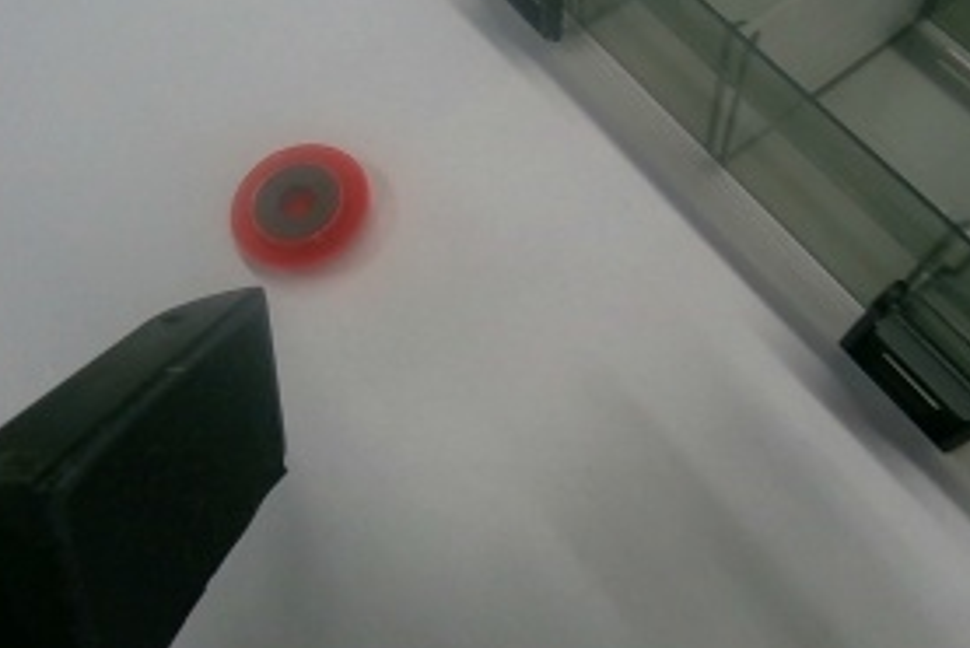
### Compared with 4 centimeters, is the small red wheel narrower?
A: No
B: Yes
B

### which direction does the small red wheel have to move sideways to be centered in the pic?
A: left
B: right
B

